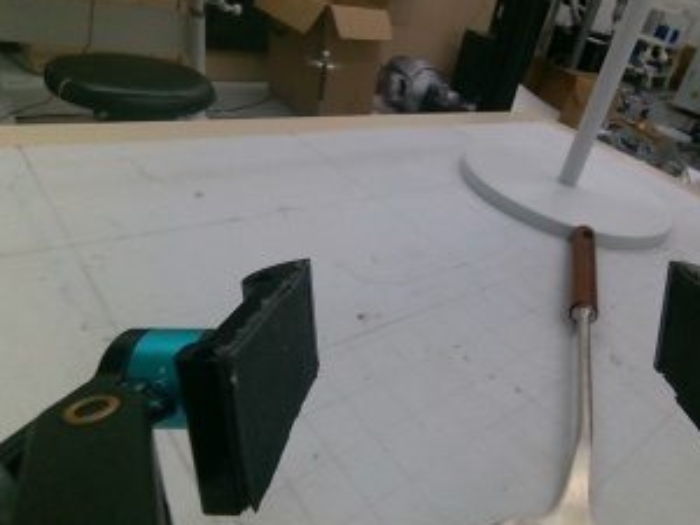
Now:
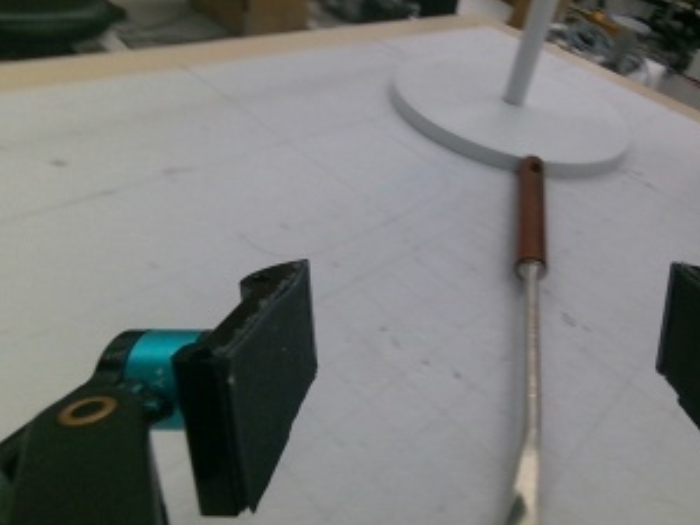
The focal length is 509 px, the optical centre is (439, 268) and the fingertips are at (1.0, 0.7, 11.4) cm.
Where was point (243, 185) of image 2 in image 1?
[340, 225]
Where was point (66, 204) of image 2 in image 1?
[204, 224]
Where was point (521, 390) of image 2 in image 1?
[574, 407]
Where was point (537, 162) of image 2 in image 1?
[589, 230]
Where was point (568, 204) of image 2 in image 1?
[616, 269]
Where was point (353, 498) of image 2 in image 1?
[431, 469]
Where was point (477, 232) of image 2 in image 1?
[535, 282]
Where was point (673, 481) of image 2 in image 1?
out of view
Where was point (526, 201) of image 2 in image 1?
[578, 260]
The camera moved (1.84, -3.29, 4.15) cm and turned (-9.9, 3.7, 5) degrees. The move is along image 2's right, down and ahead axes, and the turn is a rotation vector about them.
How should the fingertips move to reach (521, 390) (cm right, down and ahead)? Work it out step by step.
In image 1: (574, 407)
Lens distortion: small
With the camera's turn undone = (574, 407) rotated by (9.9, -3.7, -5) degrees = (543, 304)
Parallax in y = 304 - 390 = -86 px
Pixels from centre = 304 - 268 = 36 px
Depth = (focal length · move down - pixels from centre · move ahead) / parallax = (509 · (-3.29) - 36 · 4.15) / (-86) = (-1674.61 - 149.4) / (-86) = -1824.01 / (-86) = 21.2 cm
Right of the camera = (x - centre x) · depth / focal length = (521 - 439) · 21.2 / 509 = 3.4 cm
Down from the camera = (y - centre y) · depth / focal length = (390 - 268) · 21.2 / 509 = 5.1 cm
From the fingertips = (right, down, depth) - fingertips = (3.4, 5.1, 21.2) - (1.0, 0.7, 11.4) = (2.4, 4.4, 9.8) cm
Between the fingers? no
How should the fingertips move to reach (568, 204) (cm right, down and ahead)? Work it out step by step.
In image 1: (616, 269)
Lens distortion: small
With the camera's turn undone = (616, 269) rotated by (9.9, -3.7, -5) degrees = (578, 167)
Parallax in y = 167 - 204 = -37 px
Pixels from centre = 167 - 268 = -101 px
Depth = (focal length · move down - pixels from centre · move ahead) / parallax = (509 · (-3.29) - (-101) · 4.15) / (-37) = (-1674.61 - (-419.15)) / (-37) = -1255.46 / (-37) = 33.9 cm
Right of the camera = (x - centre x) · depth / focal length = (568 - 439) · 33.9 / 509 = 8.6 cm
Down from the camera = (y - centre y) · depth / focal length = (204 - 268) · 33.9 / 509 = -4.3 cm
From the fingertips = (right, down, depth) - fingertips = (8.6, -4.3, 33.9) - (1.0, 0.7, 11.4) = (7.6, -5.0, 22.5) cm
Between the fingers? no
